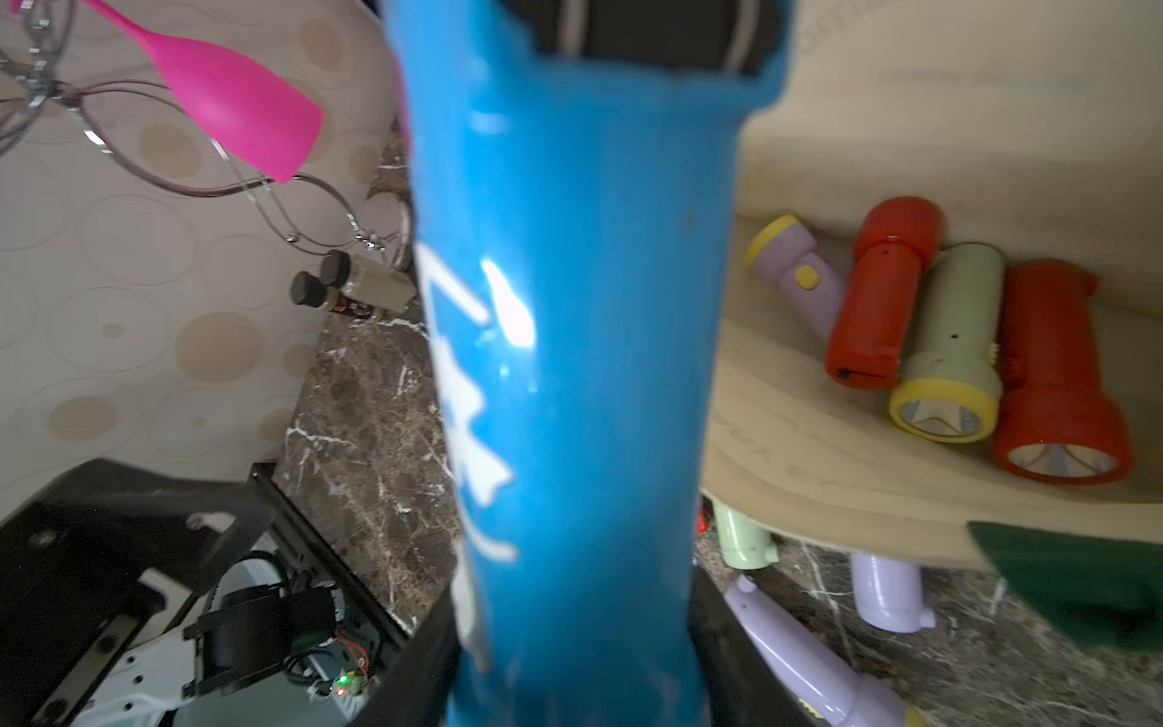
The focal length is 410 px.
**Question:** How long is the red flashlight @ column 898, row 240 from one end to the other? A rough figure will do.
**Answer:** 123 millimetres

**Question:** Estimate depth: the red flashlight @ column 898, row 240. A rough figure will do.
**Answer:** 256 millimetres

